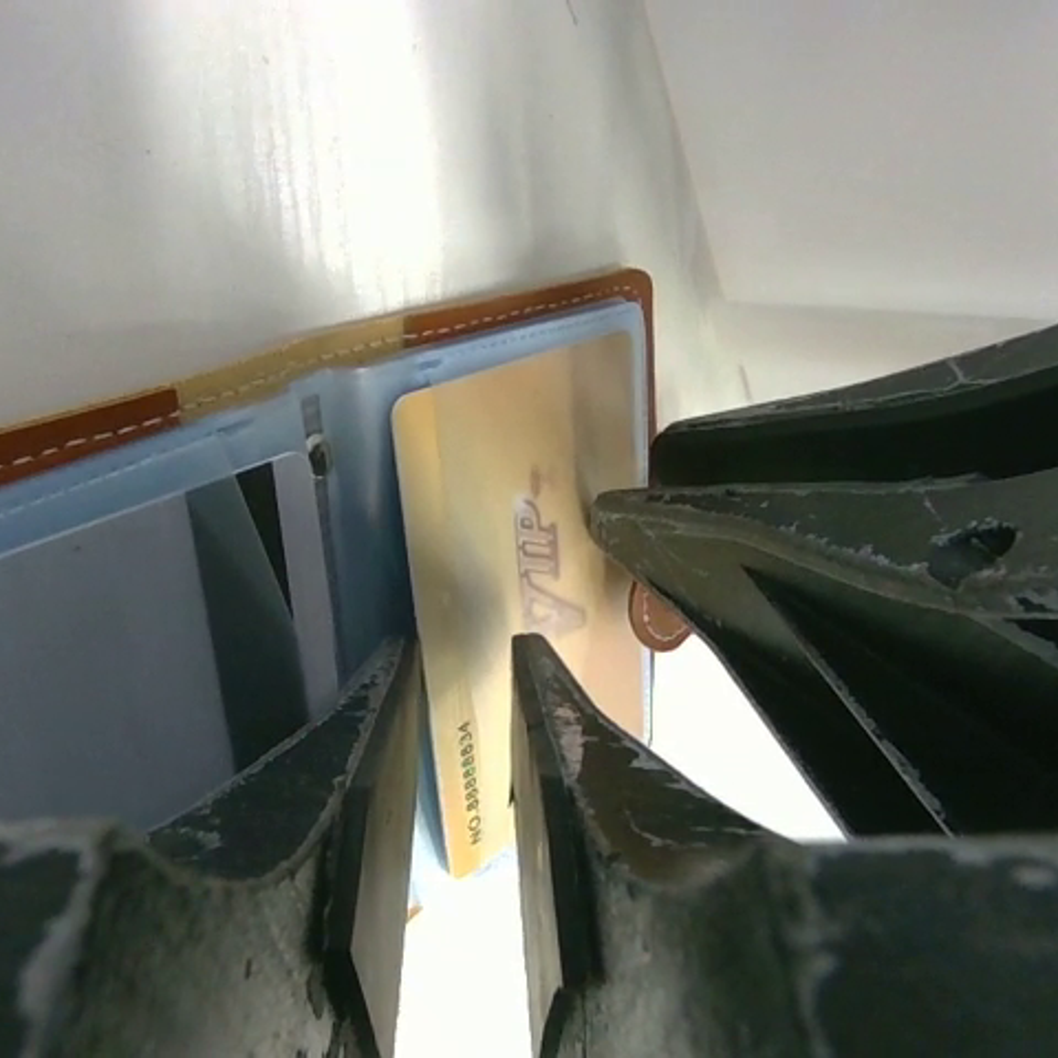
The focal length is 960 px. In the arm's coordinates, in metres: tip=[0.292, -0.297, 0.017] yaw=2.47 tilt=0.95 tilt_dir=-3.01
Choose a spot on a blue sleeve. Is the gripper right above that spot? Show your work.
Blue sleeve: at (358, 497)
Spot straight below the gripper: (461, 650)
Error right in the picture ≈ -0.018 m
Error up in the picture ≈ 0.028 m
Picture right, in the arm's axes = (cos(yaw), sin(yaw)) = (cos(2.47), sin(2.47)) = (-0.783, 0.622)
Picture up, in the arm's axes = (-sin(yaw), cos(yaw)) = (-0.622, -0.783)
Move = error right * picture right + error up * picture up = -0.018 * (-0.783, 0.622) + 0.028 * (-0.622, -0.783) = (-0.003, -0.033) m
Target = tip + move = (0.292, -0.297) + (-0.003, -0.033) = (0.289, -0.330) m
Distance to move = sqrt((-0.003)^2 + (-0.033)^2) = 0.033 m
Lined up (within 0.02 m)? 0.033 >= 0.02, so no
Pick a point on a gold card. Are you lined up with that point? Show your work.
Gold card: at (510, 530)
Spot straight below the gripper: (461, 650)
Error right in the picture ≈ 0.010 m
Error up in the picture ≈ 0.018 m
Picture right, in the arm's axes = (cos(yaw), sin(yaw)) = (cos(2.47), sin(2.47)) = (-0.783, 0.622)
Picture up, in the arm's axes = (-sin(yaw), cos(yaw)) = (-0.622, -0.783)
Move = error right * picture right + error up * picture up = 0.010 * (-0.783, 0.622) + 0.018 * (-0.622, -0.783) = (-0.019, -0.008) m
Target = tip + move = (0.292, -0.297) + (-0.019, -0.008) = (0.273, -0.305) m
Distance to move = sqrt((-0.019)^2 + (-0.008)^2) = 0.021 m
Lined up (within 0.02 m)? 0.021 >= 0.02, so no
